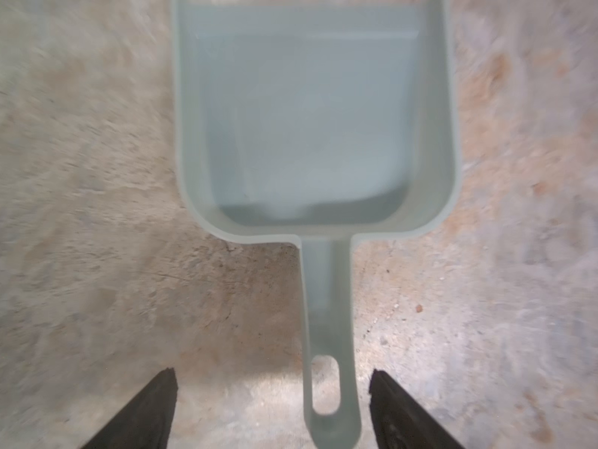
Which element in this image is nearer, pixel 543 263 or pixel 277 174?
pixel 277 174

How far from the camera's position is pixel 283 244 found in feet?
0.402

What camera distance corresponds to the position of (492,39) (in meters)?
0.144

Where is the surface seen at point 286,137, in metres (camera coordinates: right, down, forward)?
(-0.007, -0.039, 0.124)

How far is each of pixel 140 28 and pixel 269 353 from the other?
6.23 inches

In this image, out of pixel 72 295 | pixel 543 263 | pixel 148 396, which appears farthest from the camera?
pixel 543 263

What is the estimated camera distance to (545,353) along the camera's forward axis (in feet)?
0.471

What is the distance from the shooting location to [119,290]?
0.360 ft

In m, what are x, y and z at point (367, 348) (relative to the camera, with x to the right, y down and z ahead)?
(0.034, 0.059, 0.128)

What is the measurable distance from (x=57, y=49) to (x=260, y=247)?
12.9cm

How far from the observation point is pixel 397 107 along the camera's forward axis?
0.439 feet

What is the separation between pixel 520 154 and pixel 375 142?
7.7 centimetres

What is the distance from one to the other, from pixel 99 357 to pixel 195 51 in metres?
0.144

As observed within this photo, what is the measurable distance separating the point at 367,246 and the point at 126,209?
119 mm

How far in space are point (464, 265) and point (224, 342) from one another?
0.127 metres

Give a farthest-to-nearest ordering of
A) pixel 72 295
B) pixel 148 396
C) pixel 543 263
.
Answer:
1. pixel 543 263
2. pixel 72 295
3. pixel 148 396

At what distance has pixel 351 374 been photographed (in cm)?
9.9

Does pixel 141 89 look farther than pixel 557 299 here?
No

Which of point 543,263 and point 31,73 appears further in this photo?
point 543,263

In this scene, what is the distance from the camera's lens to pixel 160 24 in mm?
117

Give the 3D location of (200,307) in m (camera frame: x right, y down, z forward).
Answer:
(-0.048, 0.038, 0.115)

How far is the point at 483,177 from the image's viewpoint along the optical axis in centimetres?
14.1

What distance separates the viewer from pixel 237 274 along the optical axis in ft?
0.389
